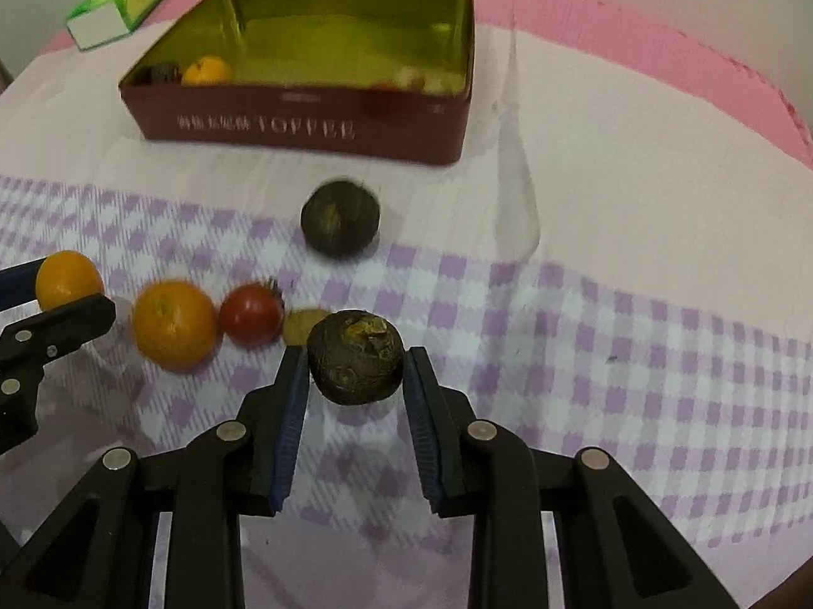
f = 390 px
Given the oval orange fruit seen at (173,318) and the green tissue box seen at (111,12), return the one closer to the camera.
The oval orange fruit sits closer.
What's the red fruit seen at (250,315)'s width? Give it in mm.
It's about 30 millimetres across.
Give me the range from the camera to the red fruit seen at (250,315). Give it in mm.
Maybe 162 millimetres.
